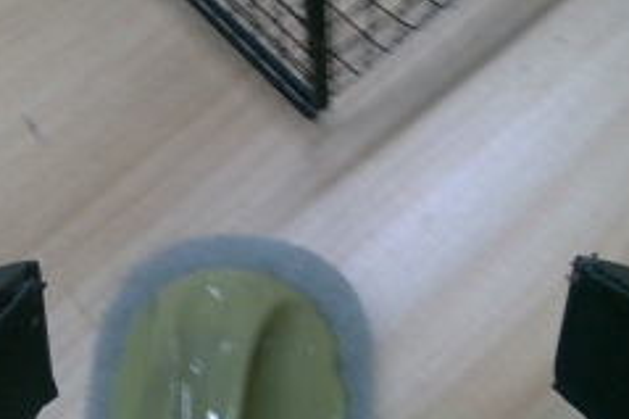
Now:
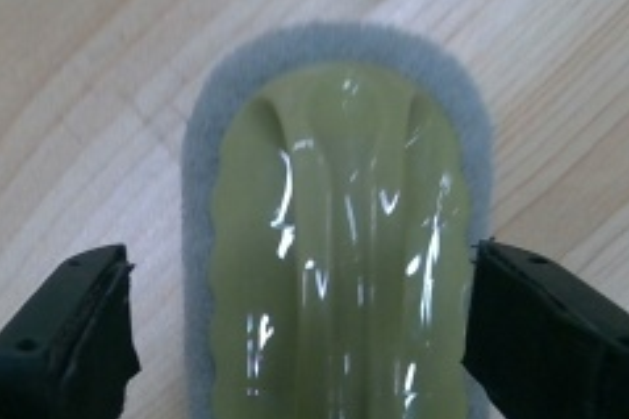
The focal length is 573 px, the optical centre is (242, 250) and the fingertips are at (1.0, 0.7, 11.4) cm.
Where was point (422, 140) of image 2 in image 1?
[286, 342]
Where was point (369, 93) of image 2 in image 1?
[233, 299]
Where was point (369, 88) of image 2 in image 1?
[236, 294]
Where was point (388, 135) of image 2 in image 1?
[236, 337]
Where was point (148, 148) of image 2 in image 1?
[83, 332]
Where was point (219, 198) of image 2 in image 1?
[118, 384]
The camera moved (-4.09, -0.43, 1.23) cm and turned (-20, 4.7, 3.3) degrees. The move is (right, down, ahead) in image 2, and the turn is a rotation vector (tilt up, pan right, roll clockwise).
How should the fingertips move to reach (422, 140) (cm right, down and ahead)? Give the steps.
In image 1: (286, 342)
Lens distortion: small
Corrected for the turn = (286, 342) rotated by (20, -4.7, -3.3) degrees = (238, 139)
Parallax in x = 238 - 422 = -184 px
Pixels from centre = 238 - 242 = -4 px
Depth = (focal length * move right - pixels from centre * move ahead) / parallax = (573 * (-4.09) - (-4) * 1.23) / (-184) = (-2343.57 - (-4.92)) / (-184) = -2338.65 / (-184) = 12.7 cm
Right of the camera = (x - centre x) * depth / focal length = (422 - 242) * 12.7 / 573 = 4.0 cm
Down from the camera = (y - centre y) * depth / focal length = (140 - 250) * 12.7 / 573 = -2.4 cm
Offset = (right, down, depth) - fingertips = (4.0, -2.4, 12.7) - (1.0, 0.7, 11.4) = (3.0, -3.1, 1.3) cm
Between the fingers? no
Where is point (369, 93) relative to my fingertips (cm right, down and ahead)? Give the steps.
In image 1: (233, 299)
Lens distortion: small
Corrected for the turn = (233, 299) rotated by (20, -4.7, -3.3) degrees = (181, 97)
Parallax in x = 181 - 369 = -188 px
Pixels from centre = 181 - 242 = -61 px
Depth = (focal length * move right - pixels from centre * move ahead) / parallax = (573 * (-4.09) - (-61) * 1.23) / (-188) = (-2343.57 - (-75.03)) / (-188) = -2268.54 / (-188) = 12.1 cm
Right of the camera = (x - centre x) * depth / focal length = (369 - 242) * 12.1 / 573 = 2.7 cm
Down from the camera = (y - centre y) * depth / focal length = (93 - 250) * 12.1 / 573 = -3.3 cm
Offset = (right, down, depth) - fingertips = (2.7, -3.3, 12.1) - (1.0, 0.7, 11.4) = (1.7, -4.0, 0.7) cm
Between the fingers? no
